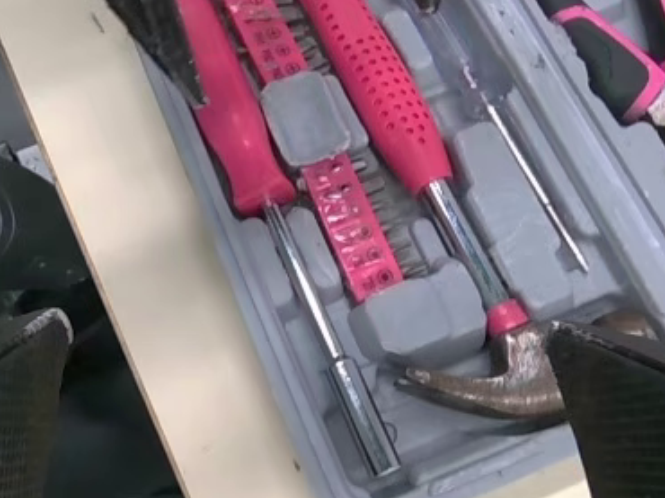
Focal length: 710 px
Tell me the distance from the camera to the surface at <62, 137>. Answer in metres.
0.246 m.
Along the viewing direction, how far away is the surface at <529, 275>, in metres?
0.218 m.
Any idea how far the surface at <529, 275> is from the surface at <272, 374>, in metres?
0.083 m.
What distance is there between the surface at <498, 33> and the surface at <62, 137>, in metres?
0.154 m.
